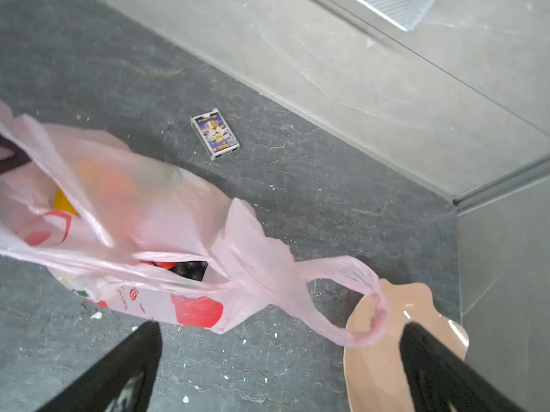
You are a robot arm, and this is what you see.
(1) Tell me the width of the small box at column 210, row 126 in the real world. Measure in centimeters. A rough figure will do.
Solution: Roughly 6 cm.
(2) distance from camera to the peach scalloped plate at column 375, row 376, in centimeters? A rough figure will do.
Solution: That's 42 cm.
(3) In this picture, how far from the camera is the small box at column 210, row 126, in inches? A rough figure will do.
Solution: Around 20 in.
